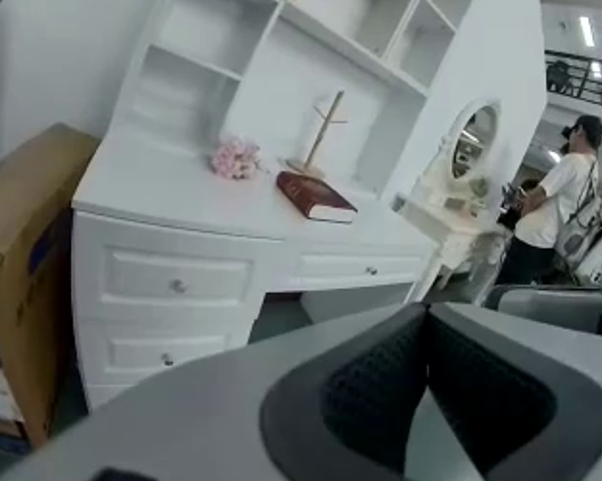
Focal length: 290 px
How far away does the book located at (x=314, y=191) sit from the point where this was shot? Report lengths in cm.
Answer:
I'd say 84.9 cm.
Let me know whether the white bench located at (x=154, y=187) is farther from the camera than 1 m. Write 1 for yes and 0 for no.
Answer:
0
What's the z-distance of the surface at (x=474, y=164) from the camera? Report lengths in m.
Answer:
The surface at (x=474, y=164) sits about 1.844 m away.
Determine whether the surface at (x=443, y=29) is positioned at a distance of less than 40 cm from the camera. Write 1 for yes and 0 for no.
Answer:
0
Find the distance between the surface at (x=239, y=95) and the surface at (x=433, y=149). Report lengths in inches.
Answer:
The distance is about 49.5 in.
